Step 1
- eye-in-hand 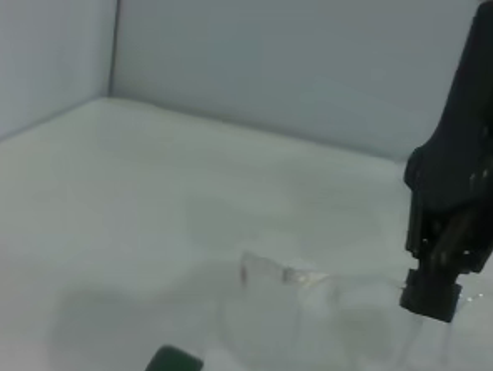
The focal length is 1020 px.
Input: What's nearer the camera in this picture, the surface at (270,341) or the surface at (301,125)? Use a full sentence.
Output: Between the surface at (301,125) and the surface at (270,341), the nearer to the camera turns out to be the surface at (270,341).
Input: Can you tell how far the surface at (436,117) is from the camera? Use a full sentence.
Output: The distance from the camera to the surface at (436,117) is 87.7 cm.
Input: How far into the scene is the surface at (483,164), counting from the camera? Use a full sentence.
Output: The range from the camera to the surface at (483,164) is 46.0 cm.
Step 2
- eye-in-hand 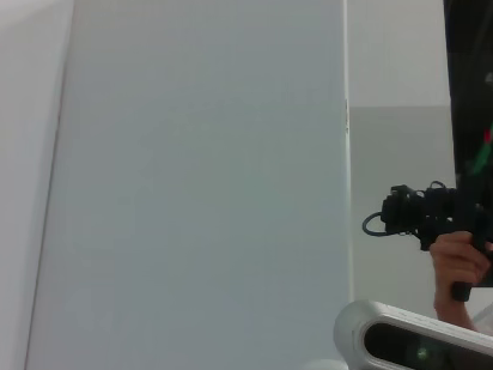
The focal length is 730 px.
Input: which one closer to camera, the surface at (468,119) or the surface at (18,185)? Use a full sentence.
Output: In this photo, of the surface at (468,119) and the surface at (18,185), the one closer to the camera is the surface at (18,185).
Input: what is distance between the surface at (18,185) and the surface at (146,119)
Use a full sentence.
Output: The Euclidean distance from the surface at (18,185) to the surface at (146,119) measures 18.3 cm.
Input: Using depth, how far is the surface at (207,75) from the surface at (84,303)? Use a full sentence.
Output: Measured point to point, the surface at (207,75) and the surface at (84,303) are 32.3 cm apart.
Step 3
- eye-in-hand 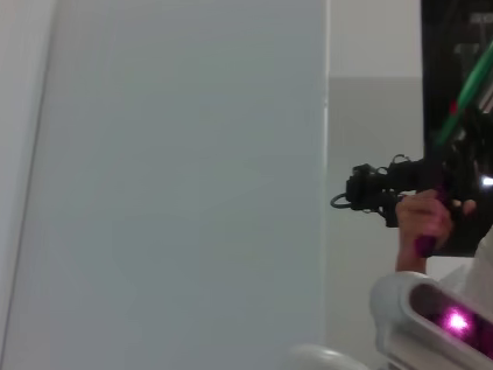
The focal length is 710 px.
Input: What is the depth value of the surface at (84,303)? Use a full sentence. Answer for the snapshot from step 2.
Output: Relative to the camera, the surface at (84,303) sits at a depth of 85.9 cm.
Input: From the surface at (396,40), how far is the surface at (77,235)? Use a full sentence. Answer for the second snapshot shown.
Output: The surface at (396,40) and the surface at (77,235) sit about 126.5 cm from each other.
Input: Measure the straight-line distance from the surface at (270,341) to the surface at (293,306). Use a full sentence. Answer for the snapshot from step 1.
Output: The Euclidean distance from the surface at (270,341) to the surface at (293,306) measures 4.9 cm.
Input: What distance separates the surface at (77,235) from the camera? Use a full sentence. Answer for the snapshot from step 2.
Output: Measured from the camera, the surface at (77,235) is 88.8 cm away.
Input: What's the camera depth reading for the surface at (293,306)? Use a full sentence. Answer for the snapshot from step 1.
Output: Along the camera's viewing axis, the surface at (293,306) is 58.2 cm out.
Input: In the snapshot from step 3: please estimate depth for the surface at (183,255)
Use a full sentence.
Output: The camera's distance to the surface at (183,255) comes out to 85.4 cm.
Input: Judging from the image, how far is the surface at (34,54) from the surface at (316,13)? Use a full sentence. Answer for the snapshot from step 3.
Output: A straight line from the surface at (34,54) to the surface at (316,13) would be 36.5 cm long.
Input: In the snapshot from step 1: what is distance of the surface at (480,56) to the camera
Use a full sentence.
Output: The camera depth at the surface at (480,56) is 46.9 cm.
